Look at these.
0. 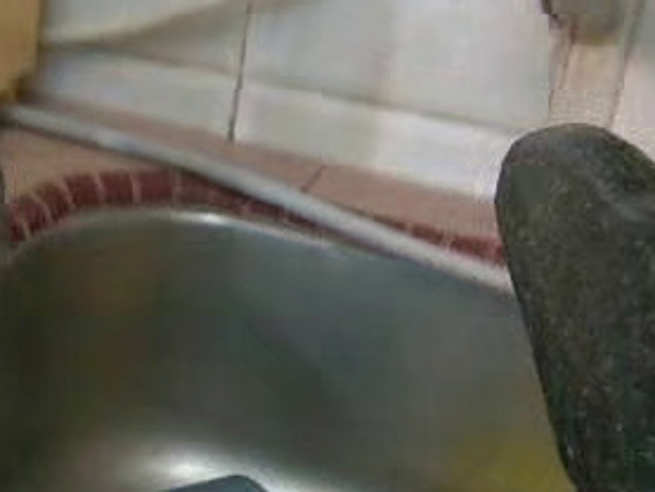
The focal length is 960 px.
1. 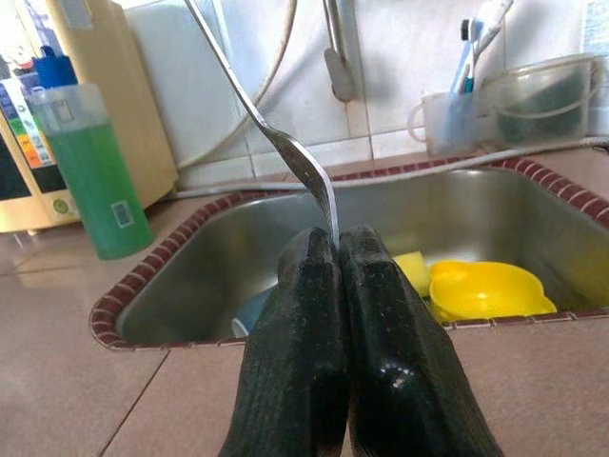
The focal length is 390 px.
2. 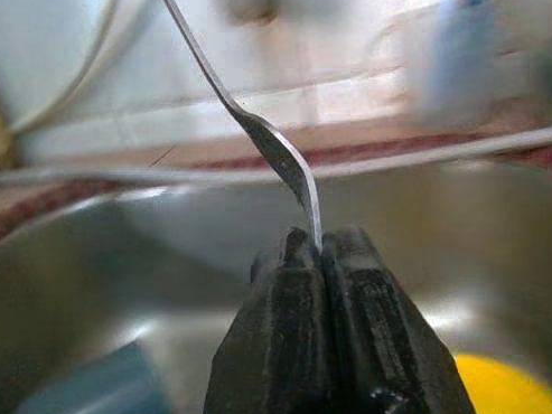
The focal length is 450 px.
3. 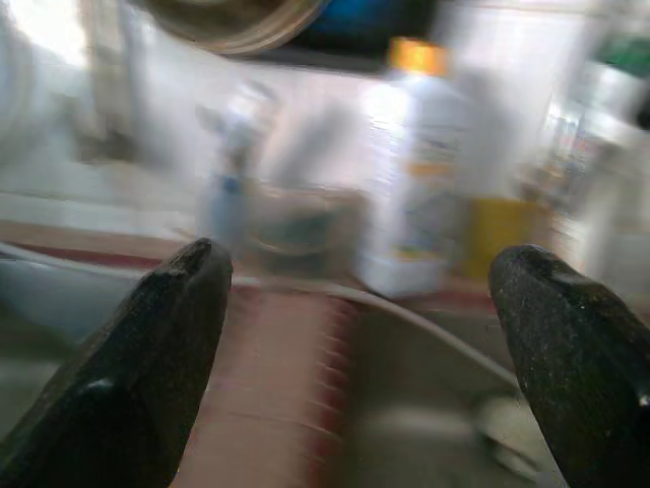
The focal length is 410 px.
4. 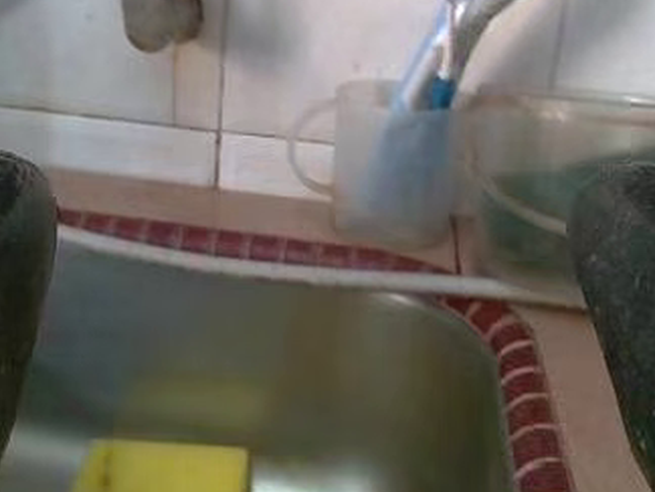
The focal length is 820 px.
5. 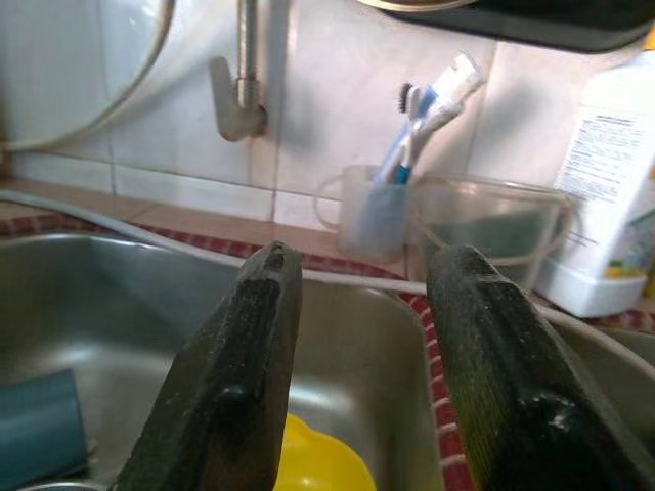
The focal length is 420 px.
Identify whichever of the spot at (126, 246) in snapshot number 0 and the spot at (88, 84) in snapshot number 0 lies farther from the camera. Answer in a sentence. The spot at (88, 84) in snapshot number 0 is further.
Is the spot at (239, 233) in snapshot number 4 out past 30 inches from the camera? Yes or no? no
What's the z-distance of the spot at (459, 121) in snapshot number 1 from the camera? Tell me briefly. Looks like 19.0 inches.
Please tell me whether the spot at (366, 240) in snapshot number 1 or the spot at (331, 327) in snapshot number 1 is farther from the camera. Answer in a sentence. It would be the spot at (366, 240) in snapshot number 1.
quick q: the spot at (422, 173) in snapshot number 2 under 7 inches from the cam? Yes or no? no
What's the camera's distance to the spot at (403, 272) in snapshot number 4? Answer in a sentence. I'd say 16.6 inches.
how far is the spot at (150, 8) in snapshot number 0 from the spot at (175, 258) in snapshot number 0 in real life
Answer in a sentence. The distance is about 6.0 inches.
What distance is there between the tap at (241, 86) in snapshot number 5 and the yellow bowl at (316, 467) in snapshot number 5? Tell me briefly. Roughly 12.3 inches in a straight line.
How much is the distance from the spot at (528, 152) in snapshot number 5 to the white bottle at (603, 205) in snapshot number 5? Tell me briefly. approx 3.9 inches
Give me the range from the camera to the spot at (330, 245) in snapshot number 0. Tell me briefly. Approximately 17.2 inches.
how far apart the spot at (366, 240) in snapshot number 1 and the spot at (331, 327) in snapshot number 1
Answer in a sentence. It comes to 1.3 inches.
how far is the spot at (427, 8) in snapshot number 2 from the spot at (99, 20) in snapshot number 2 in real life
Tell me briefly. ~10.6 inches
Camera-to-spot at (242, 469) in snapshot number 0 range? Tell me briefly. Roughly 18.3 inches.
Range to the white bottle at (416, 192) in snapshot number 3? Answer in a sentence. The white bottle at (416, 192) in snapshot number 3 sits about 13.8 inches away.
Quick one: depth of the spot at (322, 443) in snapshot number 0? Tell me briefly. Around 18.3 inches.
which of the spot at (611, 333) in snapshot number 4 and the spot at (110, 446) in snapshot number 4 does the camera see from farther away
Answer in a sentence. The spot at (110, 446) in snapshot number 4 is more distant.
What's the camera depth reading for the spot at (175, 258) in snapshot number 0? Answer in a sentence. The depth is 17.5 inches.
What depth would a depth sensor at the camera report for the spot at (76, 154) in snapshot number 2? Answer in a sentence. Its depth is about 17.9 inches.
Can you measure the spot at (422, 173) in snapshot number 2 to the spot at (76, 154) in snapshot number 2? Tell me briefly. ~13.3 inches
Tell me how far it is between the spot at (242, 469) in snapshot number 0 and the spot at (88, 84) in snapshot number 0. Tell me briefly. Estimated: 8.9 inches.
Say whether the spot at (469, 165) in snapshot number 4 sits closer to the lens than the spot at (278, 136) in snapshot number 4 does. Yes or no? yes
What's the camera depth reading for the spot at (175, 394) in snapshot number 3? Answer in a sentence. I'd say 2.7 inches.
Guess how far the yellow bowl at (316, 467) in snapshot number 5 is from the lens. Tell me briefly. 11.8 inches or so.
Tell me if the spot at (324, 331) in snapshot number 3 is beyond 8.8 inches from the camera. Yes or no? yes
